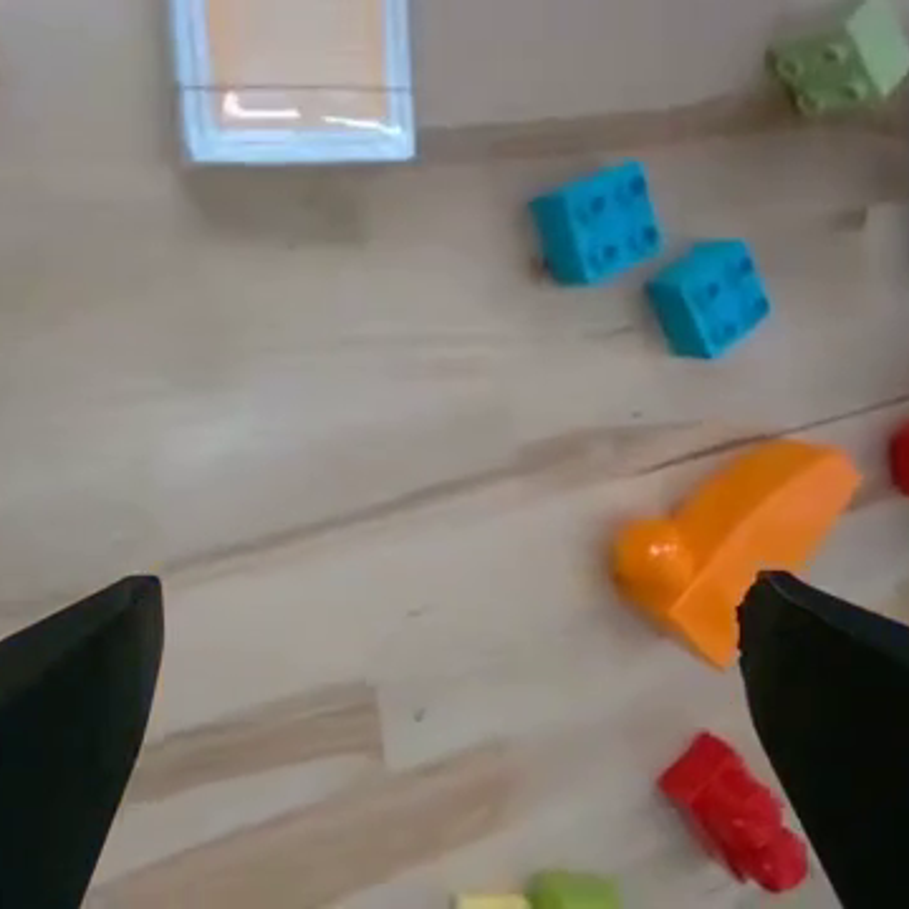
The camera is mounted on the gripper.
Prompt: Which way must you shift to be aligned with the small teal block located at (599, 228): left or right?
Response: right

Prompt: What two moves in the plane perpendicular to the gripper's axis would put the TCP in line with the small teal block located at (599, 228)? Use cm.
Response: It's 6.2 cm to the right and 3.6 cm up in the gripper's frame.

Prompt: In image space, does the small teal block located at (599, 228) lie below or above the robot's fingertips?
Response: In the 2D image, the small teal block located at (599, 228) is above the robot's fingertips.

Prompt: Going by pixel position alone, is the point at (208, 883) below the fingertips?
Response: Yes.

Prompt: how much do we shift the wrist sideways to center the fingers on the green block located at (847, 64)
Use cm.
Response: That's 15.3 cm to the right.

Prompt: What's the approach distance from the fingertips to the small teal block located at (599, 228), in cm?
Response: Looks like 17.8 cm.

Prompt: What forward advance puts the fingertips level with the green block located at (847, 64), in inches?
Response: Around 8.5 in to go.

